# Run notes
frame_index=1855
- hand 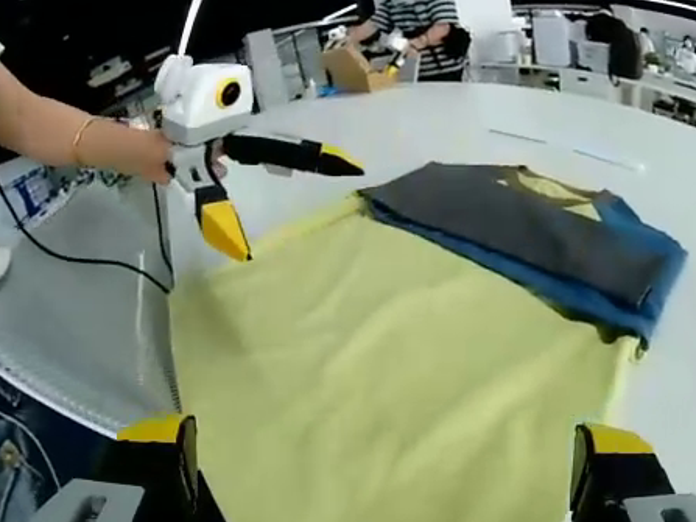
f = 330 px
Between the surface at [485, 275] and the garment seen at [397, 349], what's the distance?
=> 3.6 inches.
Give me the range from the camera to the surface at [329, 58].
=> 51.1 inches.
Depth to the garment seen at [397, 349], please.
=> 7.8 inches.
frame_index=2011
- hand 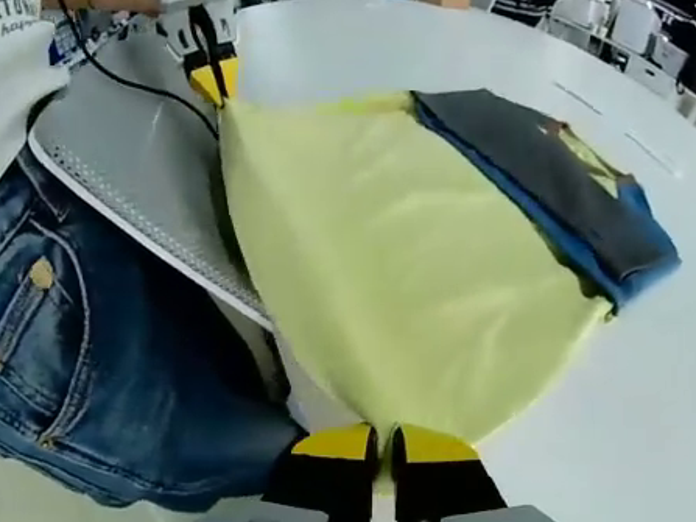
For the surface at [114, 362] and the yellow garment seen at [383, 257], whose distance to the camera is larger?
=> The yellow garment seen at [383, 257].
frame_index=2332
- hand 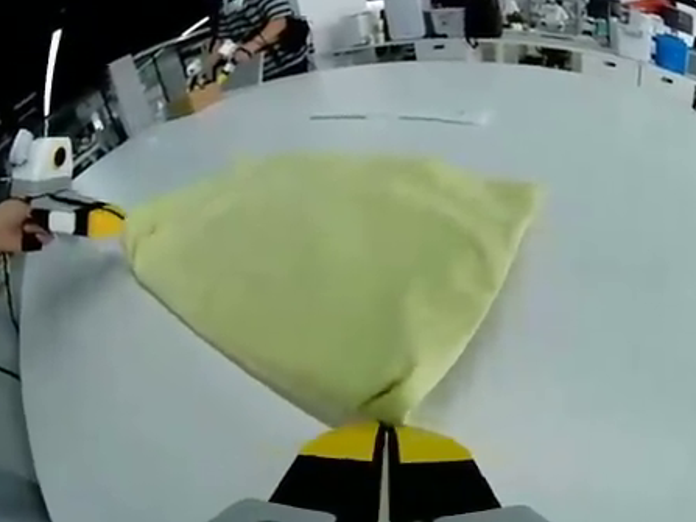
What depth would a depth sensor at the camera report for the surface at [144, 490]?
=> 4.4 inches.
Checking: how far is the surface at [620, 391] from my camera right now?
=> 3.6 inches.
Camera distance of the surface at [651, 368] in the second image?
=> 5.5 inches.
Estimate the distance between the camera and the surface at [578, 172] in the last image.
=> 9.4 inches.
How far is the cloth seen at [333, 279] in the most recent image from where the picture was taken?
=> 7.2 inches.
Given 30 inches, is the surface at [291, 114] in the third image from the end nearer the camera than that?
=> No.
